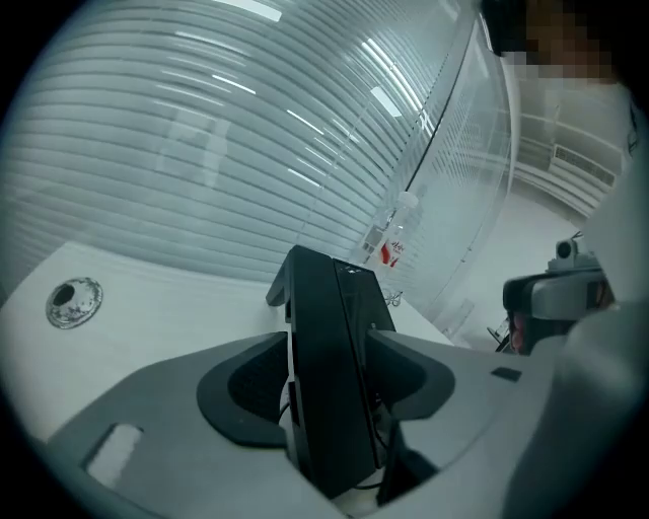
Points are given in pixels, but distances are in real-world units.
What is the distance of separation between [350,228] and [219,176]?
0.255 m

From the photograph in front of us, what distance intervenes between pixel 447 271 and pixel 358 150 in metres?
1.032

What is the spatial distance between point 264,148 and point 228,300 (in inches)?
8.51

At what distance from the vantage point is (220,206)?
18.3 cm

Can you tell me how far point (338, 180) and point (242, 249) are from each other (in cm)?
20.1

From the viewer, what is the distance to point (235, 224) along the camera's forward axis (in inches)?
8.14

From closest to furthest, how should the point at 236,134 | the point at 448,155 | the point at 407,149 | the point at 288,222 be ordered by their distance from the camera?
the point at 236,134
the point at 288,222
the point at 407,149
the point at 448,155

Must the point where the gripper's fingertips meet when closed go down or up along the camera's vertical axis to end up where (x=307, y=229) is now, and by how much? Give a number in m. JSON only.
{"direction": "up", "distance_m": 0.108}

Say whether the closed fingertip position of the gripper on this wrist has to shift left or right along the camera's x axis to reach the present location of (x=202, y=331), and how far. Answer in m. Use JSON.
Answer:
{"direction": "left", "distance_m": 0.149}

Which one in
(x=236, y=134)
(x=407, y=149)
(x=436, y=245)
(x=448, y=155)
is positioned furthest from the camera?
(x=436, y=245)

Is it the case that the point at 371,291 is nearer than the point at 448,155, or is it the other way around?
the point at 371,291

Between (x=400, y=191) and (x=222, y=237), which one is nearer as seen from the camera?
(x=222, y=237)

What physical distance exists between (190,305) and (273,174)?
208mm

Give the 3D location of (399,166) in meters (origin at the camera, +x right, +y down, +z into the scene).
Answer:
(0.166, -0.210, 0.296)

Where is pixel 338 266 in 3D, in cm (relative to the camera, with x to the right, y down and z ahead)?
(1.3, 0.7, 15.7)

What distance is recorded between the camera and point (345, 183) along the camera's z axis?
0.262m

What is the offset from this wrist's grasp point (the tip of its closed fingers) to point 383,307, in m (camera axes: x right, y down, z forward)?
(0.055, -0.001, 0.046)

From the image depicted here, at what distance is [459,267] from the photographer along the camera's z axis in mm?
1000

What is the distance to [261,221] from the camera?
0.737ft

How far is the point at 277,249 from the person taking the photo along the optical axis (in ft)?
0.869

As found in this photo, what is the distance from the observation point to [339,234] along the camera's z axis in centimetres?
31.9

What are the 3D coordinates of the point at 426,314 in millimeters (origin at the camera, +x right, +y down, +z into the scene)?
(901, 495, 1182)

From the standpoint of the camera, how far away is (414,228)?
43.9cm

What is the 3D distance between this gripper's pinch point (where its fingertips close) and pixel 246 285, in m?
0.184

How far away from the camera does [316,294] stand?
0.128 metres

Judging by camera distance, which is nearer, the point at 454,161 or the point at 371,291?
the point at 371,291

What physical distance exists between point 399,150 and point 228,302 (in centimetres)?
42.7
